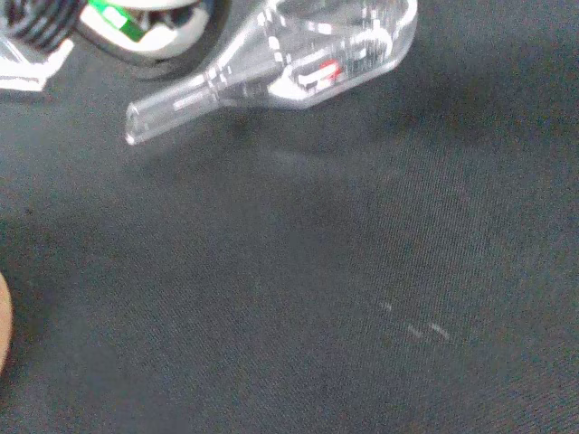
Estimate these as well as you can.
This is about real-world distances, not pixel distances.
Distance, the point at (x=142, y=230) to the point at (x=208, y=327)? A rough figure will do.
=> 46mm
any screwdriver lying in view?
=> No, there's no screwdriver in view.
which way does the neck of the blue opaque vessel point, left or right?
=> It's clear, not blue; neck points left.
Could you work out the distance between the black cloth at (x=317, y=298) and the point at (x=106, y=277)? A rough figure will do.
=> 74mm
Determine whether the point at (x=47, y=240) or the black cloth at (x=317, y=298) is closer to the camera.
=> the black cloth at (x=317, y=298)
What distance separates the point at (x=142, y=230) from the camera? A rough figure will do.
=> 191mm
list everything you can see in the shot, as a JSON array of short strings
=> ["clear flask-like vessel with a narrow neck", "dark fabric-like surface", "white rounded object with a green patch", "black coiled cable or ribbed part", "clear object at the left edge", "tan curved edge at the left"]
